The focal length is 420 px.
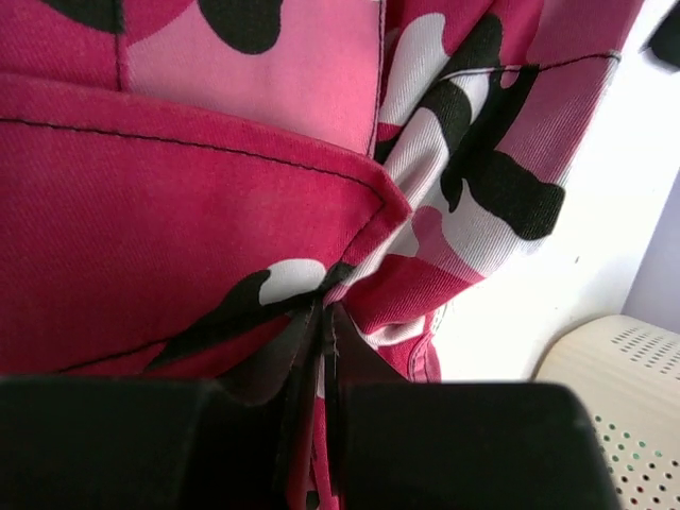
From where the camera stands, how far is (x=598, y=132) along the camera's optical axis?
28.7 centimetres

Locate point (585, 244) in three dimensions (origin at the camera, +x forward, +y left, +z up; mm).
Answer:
(349, -208, 14)

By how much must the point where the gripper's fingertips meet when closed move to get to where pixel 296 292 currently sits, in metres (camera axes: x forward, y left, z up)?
(-0.020, 0.007, 0.007)

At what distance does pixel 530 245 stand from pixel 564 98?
0.146 feet

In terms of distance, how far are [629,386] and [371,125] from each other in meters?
0.322

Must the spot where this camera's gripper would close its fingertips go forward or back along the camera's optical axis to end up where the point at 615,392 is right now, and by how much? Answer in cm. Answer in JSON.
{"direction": "forward", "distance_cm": 17.7}

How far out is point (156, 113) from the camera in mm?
82

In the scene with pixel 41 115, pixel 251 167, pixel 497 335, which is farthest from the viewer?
pixel 497 335

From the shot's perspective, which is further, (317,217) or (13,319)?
(317,217)

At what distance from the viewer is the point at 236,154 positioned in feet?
0.313

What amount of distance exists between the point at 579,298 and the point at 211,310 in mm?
380

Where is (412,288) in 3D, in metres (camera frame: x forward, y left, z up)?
(0.139, -0.024, -0.009)

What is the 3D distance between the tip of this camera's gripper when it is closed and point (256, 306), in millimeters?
33

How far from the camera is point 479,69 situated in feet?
0.424

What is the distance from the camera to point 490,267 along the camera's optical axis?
0.421 ft

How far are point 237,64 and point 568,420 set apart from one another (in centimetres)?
9.8

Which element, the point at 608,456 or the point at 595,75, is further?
the point at 608,456

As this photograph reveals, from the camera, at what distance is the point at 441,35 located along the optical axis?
0.128 m

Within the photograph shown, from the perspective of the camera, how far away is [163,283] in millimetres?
100

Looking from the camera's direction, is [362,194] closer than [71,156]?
No

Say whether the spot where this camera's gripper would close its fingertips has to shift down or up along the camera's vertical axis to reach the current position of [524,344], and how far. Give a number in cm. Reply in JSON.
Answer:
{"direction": "down", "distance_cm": 5.1}

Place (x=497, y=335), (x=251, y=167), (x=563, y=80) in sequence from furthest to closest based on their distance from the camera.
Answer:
(x=497, y=335), (x=563, y=80), (x=251, y=167)

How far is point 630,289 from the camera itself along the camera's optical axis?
0.514 metres

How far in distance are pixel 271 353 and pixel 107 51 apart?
7.0 centimetres

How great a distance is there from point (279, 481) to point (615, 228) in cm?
42.5

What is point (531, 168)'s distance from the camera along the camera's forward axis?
124mm

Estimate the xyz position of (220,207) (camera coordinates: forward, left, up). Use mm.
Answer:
(100, 29, 13)
